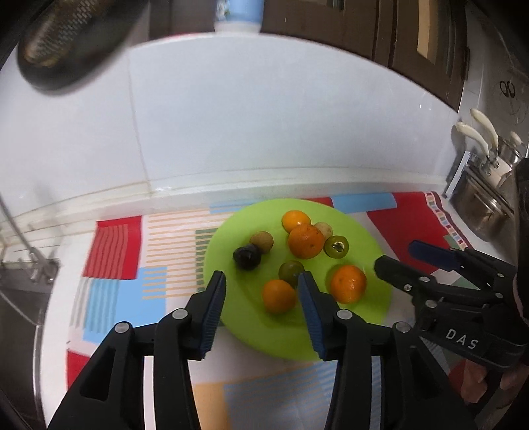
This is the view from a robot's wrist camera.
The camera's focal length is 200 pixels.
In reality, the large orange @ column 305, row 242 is 0.040 m wide.
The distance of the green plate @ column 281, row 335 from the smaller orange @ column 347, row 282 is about 0.079 m.
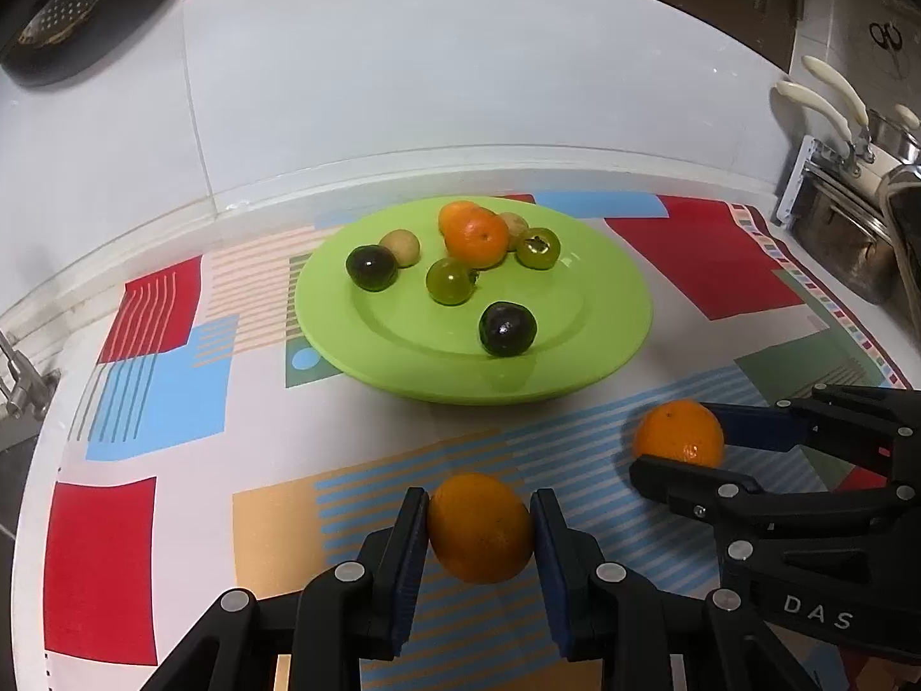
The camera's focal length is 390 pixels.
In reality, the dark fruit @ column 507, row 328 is 0.027 m wide.
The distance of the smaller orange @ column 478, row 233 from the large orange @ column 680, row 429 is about 0.161 m.
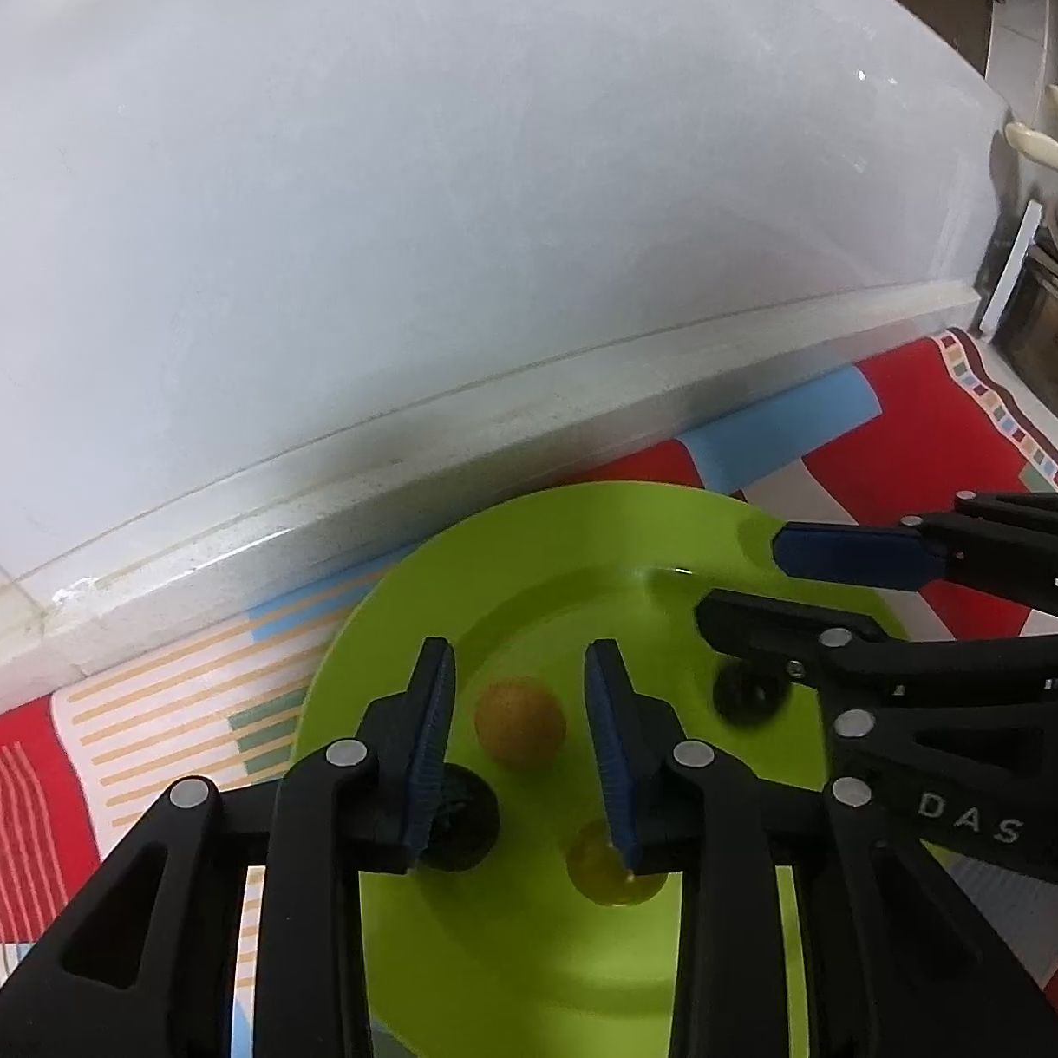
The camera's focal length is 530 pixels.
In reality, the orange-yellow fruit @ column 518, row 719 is 0.026 m wide.
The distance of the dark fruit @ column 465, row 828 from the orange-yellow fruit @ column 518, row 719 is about 0.034 m.
